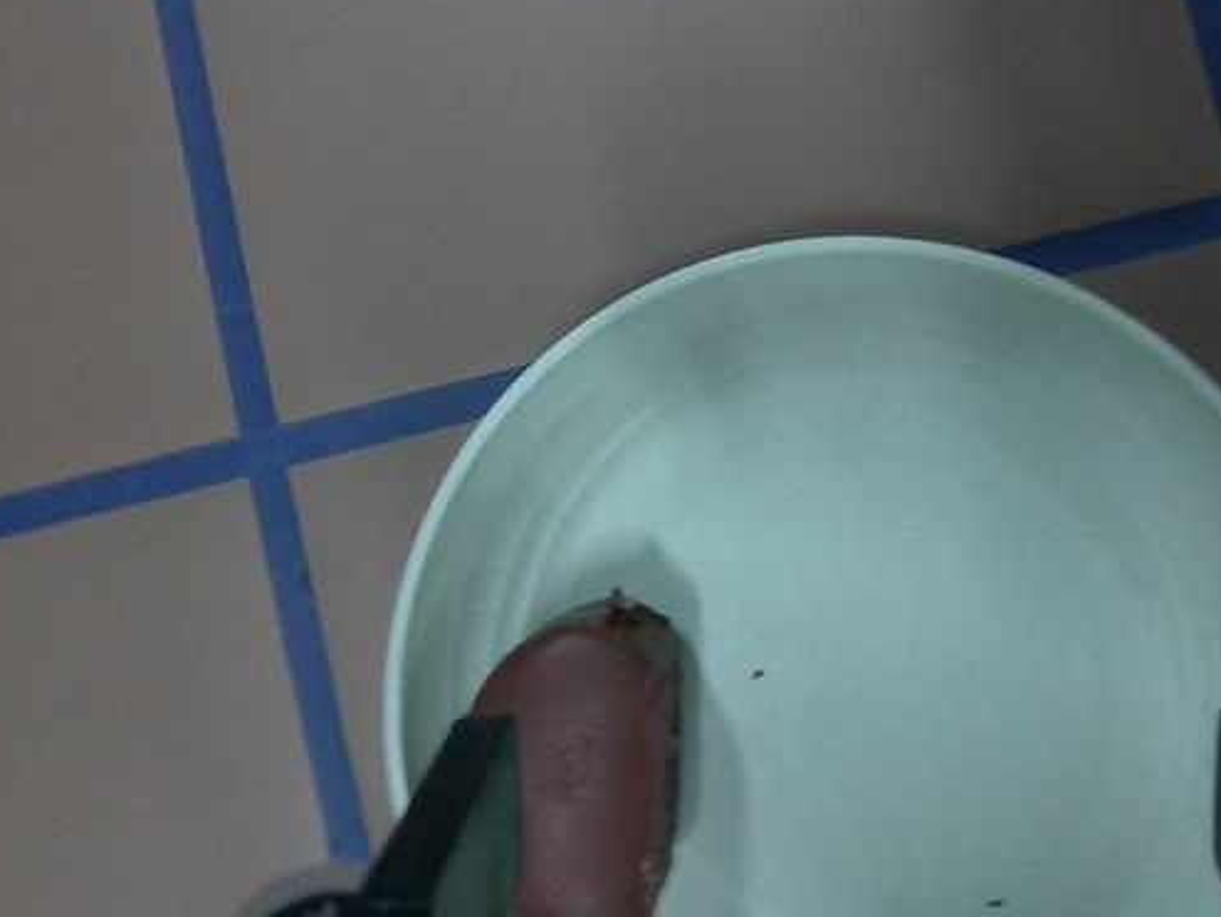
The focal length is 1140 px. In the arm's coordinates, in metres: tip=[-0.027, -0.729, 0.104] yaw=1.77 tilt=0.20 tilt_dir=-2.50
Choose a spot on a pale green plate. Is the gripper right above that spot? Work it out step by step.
Pale green plate: pixel (970, 547)
Where the gripper would land: (863, 614)
Offset right in the image ~ 0.023 m
Offset up in the image ~ 0.015 m
Image right, in the arm's axes = (cos(yaw), sin(yaw)) = (cos(1.77), sin(1.77)) = (-0.198, 0.980)
Image up, in the arm's axes = (-sin(yaw), cos(yaw)) = (-0.980, -0.198)
Move = offset right * image right + offset up * image up = 0.023 * (-0.198, 0.980) + 0.015 * (-0.980, -0.198) = (-0.019, 0.020) m
Target = tip + move = (-0.027, -0.729) + (-0.019, 0.020) = (-0.046, -0.709) m
Distance to move = sqrt((-0.019)**2 + 0.020**2) = 0.028 m
Lined up (within 0.02 m)? 0.028 >= 0.02, so no
